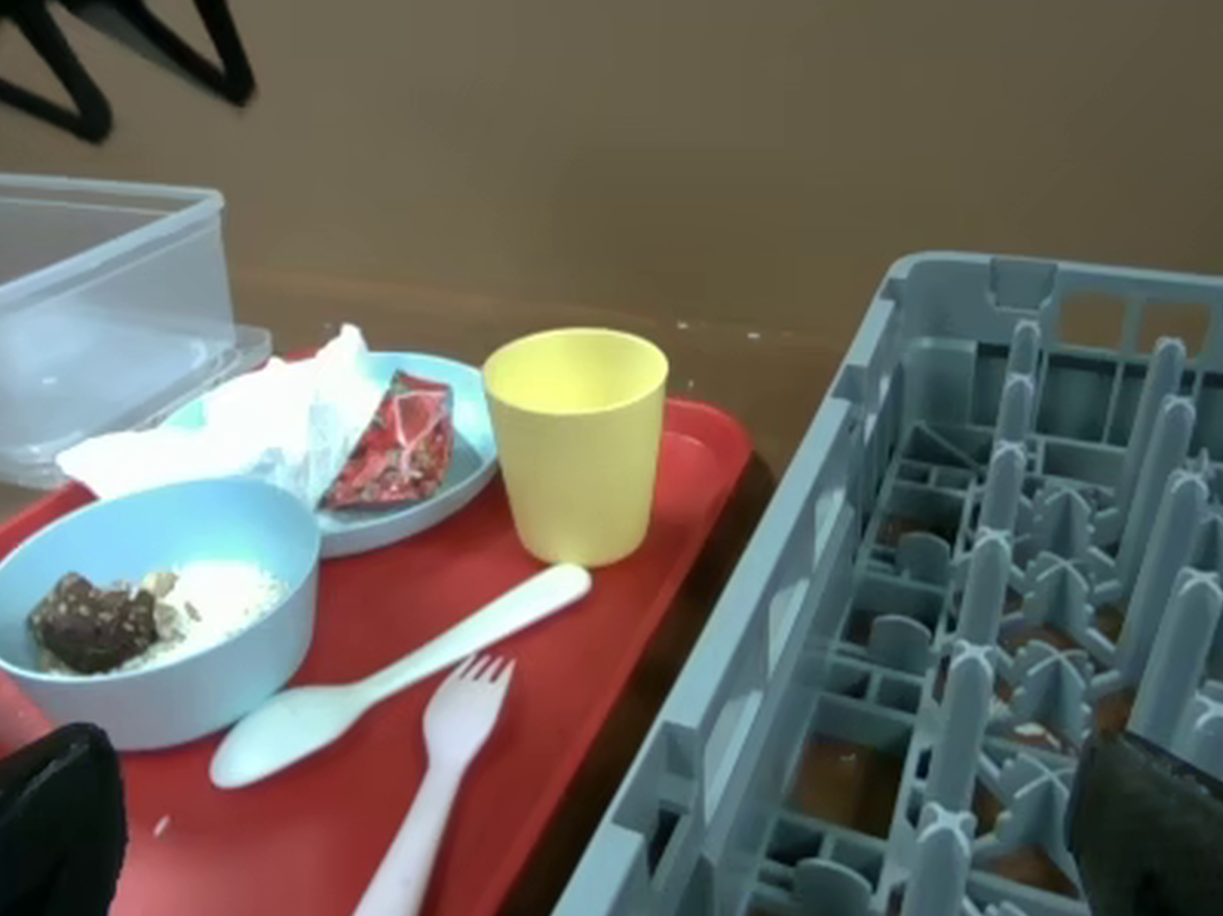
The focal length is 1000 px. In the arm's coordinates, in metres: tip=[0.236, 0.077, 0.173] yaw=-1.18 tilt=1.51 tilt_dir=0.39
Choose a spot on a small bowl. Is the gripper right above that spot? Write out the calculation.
Small bowl: pixel (194, 675)
Where the gripper would land: below the image
Error right in the image ~ -0.136 m
Error up in the image ~ 0.176 m
Image right, in the arm's axes = (cos(yaw), sin(yaw)) = (cos(-1.18), sin(-1.18)) = (0.381, -0.925)
Image up, in the arm's axes = (-sin(yaw), cos(yaw)) = (0.925, 0.381)
Move = error right * image right + error up * image up = -0.136 * (0.381, -0.925) + 0.176 * (0.925, 0.381) = (0.111, 0.193) m
New position = tip + move = (0.236, 0.077) + (0.111, 0.193) = (0.347, 0.270) m
Distance to move = sqrt(0.111**2 + 0.193**2) = 0.223 m
Lined up (within 0.02 m)? 0.223 >= 0.02, so no
